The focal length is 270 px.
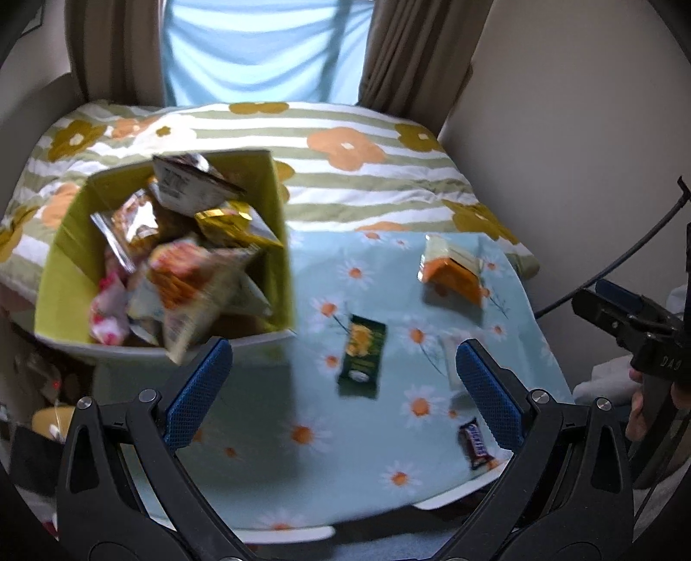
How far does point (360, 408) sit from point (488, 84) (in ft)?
4.416

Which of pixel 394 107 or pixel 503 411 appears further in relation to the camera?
pixel 394 107

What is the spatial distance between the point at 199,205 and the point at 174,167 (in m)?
0.054

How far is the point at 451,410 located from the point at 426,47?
144.2 centimetres

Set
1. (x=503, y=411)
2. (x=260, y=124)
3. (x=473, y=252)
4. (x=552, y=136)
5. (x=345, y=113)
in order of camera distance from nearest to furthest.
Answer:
(x=503, y=411) → (x=473, y=252) → (x=552, y=136) → (x=260, y=124) → (x=345, y=113)

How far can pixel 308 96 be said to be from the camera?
1.273 metres

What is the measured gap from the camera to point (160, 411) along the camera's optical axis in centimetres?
5.6

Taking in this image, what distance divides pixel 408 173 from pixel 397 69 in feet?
2.153

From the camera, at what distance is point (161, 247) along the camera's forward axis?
0.625 ft

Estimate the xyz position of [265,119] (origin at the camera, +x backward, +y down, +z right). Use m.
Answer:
(-0.919, -0.576, -0.320)

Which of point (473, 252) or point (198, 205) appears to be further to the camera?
point (473, 252)

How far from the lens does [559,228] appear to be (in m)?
0.692

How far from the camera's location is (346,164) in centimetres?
86.2

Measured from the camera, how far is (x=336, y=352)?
321 mm

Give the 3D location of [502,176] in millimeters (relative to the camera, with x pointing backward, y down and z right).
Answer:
(-938, -369, 660)

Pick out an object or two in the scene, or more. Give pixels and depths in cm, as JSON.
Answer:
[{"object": "daisy-print table", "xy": [267, 466], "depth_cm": 22.1}, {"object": "dark green packet", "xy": [362, 363], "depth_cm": 31.0}, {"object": "green cardboard box", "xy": [278, 258], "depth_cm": 25.5}, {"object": "orange-and-pale pack", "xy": [453, 272], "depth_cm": 38.0}]

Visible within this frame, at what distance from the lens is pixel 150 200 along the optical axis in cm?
26.2

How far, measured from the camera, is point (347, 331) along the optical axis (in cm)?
34.0
